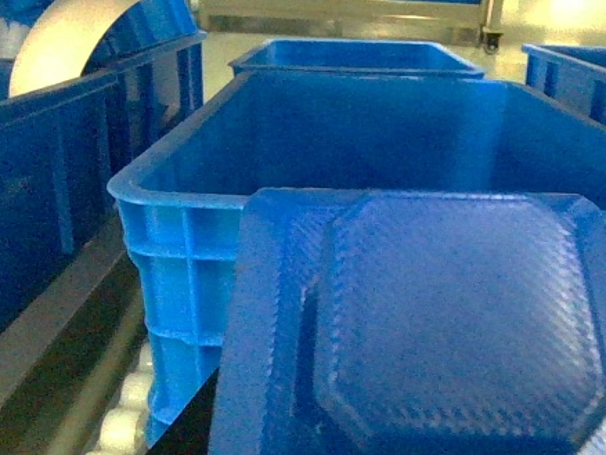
Question: How much is the distance from the white curved sheet at pixel [71, 25] to the spot at pixel [40, 129]?
Answer: I'd say 6.3 inches.

Question: The spot at pixel [306, 270] to the spot at pixel [198, 256], how far?
Answer: They're about 7.9 inches apart.

Question: Please tell me the depth of the white curved sheet at pixel [71, 25] as seen from the camera.
Answer: Roughly 23.1 inches.

Question: Length of the straight line joining the spot at pixel [201, 313] and the spot at pixel [29, 82]?
Answer: Approximately 16.9 inches.

